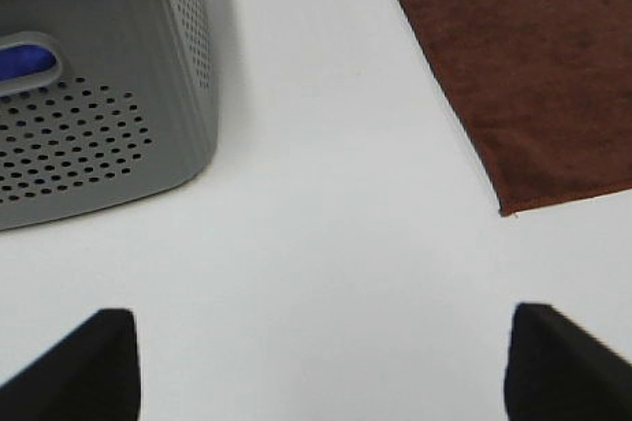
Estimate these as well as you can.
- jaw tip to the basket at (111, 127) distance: 324 mm
